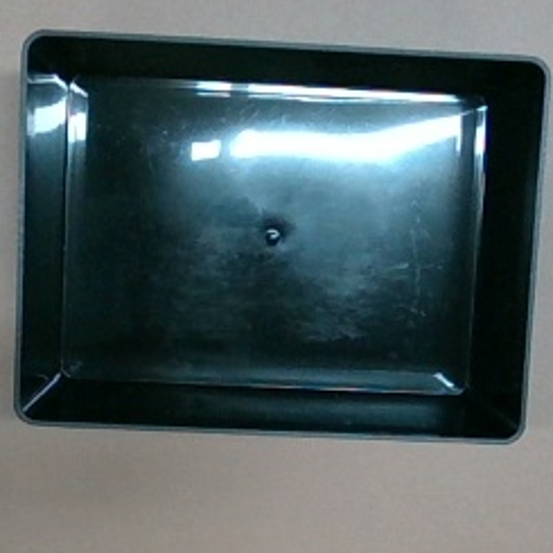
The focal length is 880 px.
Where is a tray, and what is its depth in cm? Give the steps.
Location: (281, 235)
Opposite edges: (20, 226), (532, 247)
Apparent size = √((532 - 20)² + (247 - 226)²) = 512 px
Physical size ≈ 33.9 cm
Depth = focal length × physical size / apparent size = 880 × 33.9 / 512 = 58.3 cm
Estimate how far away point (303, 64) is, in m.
0.573
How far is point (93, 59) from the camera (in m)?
0.582
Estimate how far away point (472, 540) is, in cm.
66.5
